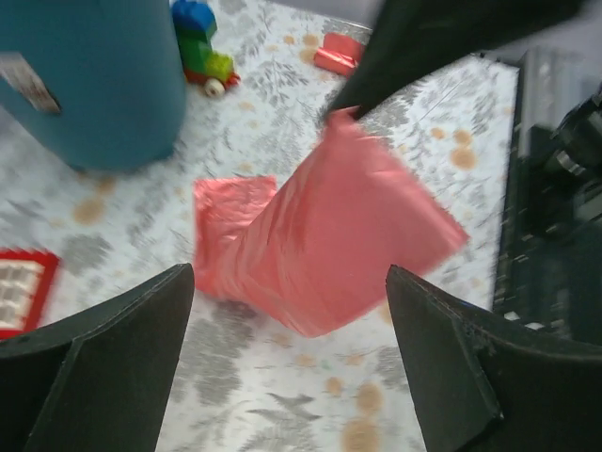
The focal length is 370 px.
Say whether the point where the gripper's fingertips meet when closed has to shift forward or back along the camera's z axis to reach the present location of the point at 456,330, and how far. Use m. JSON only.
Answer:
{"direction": "back", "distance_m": 0.063}

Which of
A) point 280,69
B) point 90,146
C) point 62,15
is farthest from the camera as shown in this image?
point 280,69

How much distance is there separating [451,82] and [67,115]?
0.568 m

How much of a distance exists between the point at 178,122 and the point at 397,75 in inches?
16.69

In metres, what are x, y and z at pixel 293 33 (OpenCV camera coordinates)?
(-0.001, -0.348, 0.651)

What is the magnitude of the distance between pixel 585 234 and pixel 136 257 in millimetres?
596

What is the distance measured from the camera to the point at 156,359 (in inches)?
4.33

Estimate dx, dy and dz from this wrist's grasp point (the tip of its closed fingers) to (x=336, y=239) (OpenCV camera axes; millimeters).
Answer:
(22, -13, 25)

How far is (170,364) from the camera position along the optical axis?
0.406ft

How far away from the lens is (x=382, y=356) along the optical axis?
16.44 inches

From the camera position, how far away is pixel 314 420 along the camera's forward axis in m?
0.386

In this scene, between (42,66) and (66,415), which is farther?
(42,66)

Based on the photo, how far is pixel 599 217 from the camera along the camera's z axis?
1.680 ft

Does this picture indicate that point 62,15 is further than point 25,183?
No

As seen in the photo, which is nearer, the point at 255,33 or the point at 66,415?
the point at 66,415

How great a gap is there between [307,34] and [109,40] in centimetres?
41.4

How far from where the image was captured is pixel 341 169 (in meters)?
0.152

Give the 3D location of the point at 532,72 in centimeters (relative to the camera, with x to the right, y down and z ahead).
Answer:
(41.7, -27.3, 63.6)

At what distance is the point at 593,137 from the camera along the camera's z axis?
42.0 centimetres

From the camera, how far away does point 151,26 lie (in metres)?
0.363

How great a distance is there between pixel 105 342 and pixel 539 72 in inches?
31.06

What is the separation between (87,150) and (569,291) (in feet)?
2.035

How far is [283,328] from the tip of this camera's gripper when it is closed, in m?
0.293

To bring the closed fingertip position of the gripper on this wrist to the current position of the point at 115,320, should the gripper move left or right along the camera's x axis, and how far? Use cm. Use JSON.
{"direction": "left", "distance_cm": 4.1}

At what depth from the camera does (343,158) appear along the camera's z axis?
0.150 meters

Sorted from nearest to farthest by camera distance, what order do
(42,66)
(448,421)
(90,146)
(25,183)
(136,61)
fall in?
1. (448,421)
2. (42,66)
3. (136,61)
4. (90,146)
5. (25,183)

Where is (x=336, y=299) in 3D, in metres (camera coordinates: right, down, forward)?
(0.023, 0.038, 0.201)
